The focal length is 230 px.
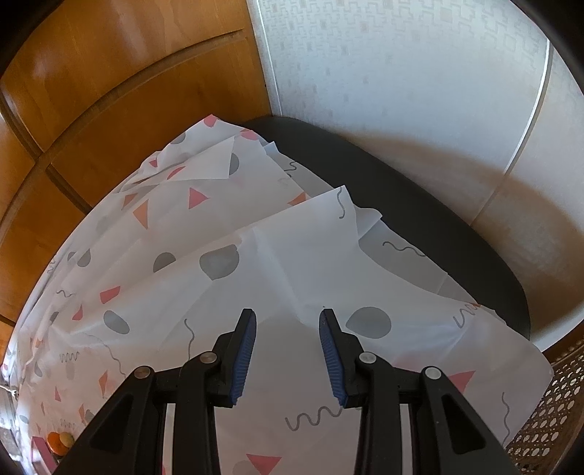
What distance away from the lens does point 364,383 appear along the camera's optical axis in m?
0.063

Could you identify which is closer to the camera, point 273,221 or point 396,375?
point 396,375

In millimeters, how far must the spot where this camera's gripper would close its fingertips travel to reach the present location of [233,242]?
64

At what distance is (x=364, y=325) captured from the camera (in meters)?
0.142

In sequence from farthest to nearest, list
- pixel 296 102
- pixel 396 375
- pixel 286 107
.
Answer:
pixel 286 107 → pixel 296 102 → pixel 396 375

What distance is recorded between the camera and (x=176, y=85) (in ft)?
0.794

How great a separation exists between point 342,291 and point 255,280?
6.3 centimetres

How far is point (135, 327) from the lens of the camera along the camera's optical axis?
0.169 m

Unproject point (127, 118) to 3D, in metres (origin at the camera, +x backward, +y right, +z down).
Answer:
(-0.225, -0.240, -0.204)

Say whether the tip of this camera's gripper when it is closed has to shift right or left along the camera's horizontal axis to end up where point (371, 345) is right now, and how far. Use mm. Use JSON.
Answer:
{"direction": "right", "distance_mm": 59}

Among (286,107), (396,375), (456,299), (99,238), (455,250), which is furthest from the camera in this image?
(286,107)

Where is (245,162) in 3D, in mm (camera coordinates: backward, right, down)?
(-257, -52, -114)

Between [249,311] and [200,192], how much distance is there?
0.601 ft

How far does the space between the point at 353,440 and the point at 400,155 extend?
1.048ft

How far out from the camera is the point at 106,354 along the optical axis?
0.177 metres

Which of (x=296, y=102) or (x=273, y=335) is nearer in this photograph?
(x=273, y=335)

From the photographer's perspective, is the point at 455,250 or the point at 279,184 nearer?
the point at 455,250

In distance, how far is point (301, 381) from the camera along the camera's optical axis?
0.153 meters

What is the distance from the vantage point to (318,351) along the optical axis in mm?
161

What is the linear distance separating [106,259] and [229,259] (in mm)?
197

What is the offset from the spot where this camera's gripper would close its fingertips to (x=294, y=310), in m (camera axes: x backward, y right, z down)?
(-0.032, 0.004, 0.004)

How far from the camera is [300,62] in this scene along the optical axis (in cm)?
25.3

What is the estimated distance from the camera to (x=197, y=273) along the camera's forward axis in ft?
0.506

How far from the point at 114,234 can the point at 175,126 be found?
0.202 meters

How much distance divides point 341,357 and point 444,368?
12.7 centimetres

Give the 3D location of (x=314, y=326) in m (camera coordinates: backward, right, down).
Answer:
(-0.163, 0.021, 0.054)

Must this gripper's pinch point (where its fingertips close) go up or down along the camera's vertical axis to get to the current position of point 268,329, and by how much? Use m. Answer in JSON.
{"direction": "down", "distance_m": 0.023}
